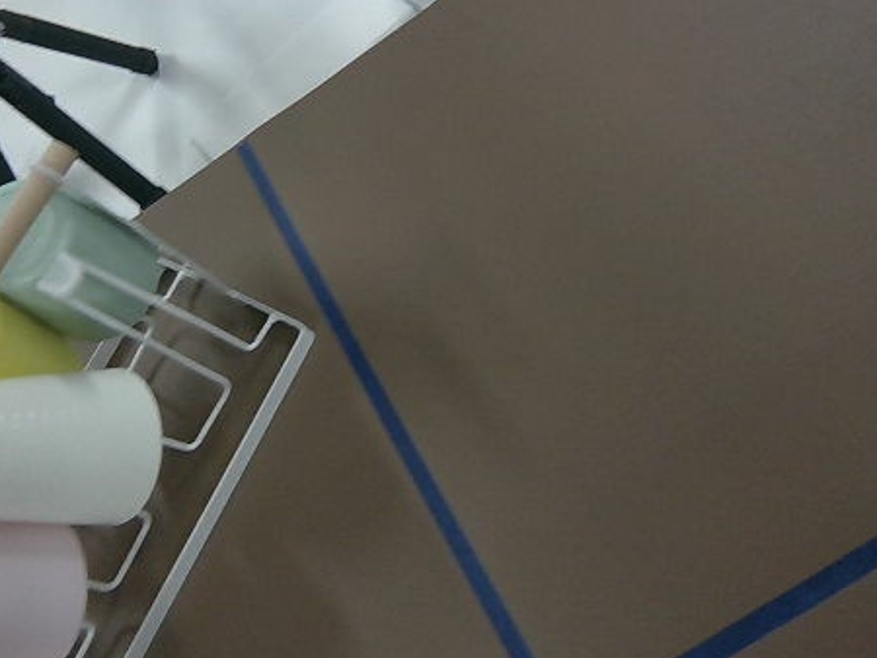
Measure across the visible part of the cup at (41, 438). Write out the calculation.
Real span ≈ 6.3 cm
Edge pixels: (41, 376), (41, 520)
Apparent span = 520 - 376 = 144 px
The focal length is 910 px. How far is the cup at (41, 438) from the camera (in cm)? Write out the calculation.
Depth = focal length × real span / apparent span = 910 × 6.3 / 144 = 39.8 cm
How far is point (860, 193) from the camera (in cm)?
43.4
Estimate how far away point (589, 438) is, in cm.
43.6
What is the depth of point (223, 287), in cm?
54.8
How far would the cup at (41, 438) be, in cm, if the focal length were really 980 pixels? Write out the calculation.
Depth = focal length × real span / apparent span = 980 × 6.3 / 144 = 42.9 cm
